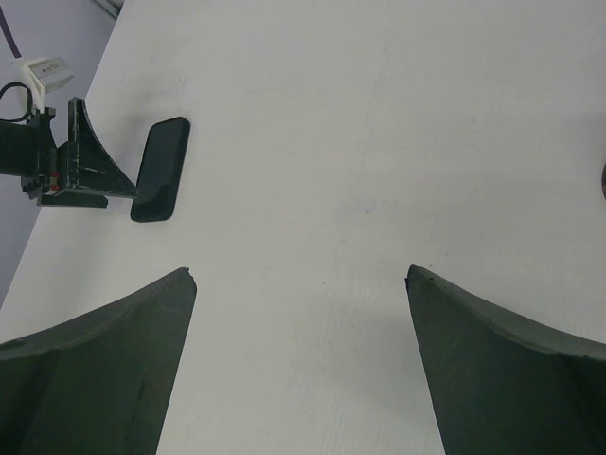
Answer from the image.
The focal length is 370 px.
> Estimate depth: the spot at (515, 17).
33.5 centimetres
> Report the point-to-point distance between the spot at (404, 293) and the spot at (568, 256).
12.1 centimetres
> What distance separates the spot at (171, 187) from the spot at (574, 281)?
43.9 centimetres
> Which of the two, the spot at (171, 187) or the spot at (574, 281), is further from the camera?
the spot at (171, 187)
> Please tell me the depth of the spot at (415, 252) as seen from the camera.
31.8 centimetres
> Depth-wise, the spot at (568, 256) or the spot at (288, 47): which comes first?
the spot at (568, 256)
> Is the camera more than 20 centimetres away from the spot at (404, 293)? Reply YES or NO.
YES
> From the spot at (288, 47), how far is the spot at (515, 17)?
25.3 centimetres
